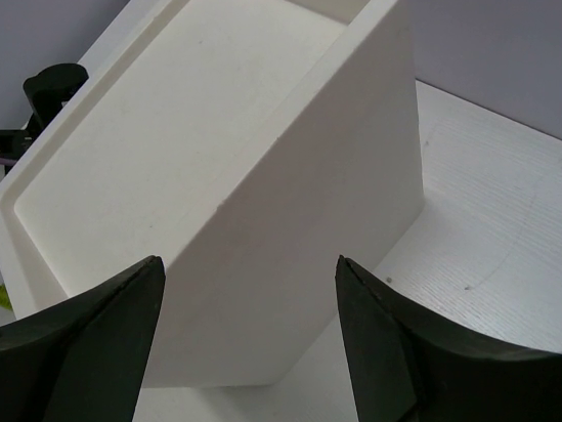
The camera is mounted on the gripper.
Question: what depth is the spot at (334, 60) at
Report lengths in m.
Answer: 0.196 m

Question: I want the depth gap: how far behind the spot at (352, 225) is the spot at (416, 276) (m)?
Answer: 0.095 m

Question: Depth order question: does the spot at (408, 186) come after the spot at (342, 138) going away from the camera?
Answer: Yes

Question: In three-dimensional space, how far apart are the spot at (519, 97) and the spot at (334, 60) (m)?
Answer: 0.305 m

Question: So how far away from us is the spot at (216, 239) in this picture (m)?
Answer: 0.197 m

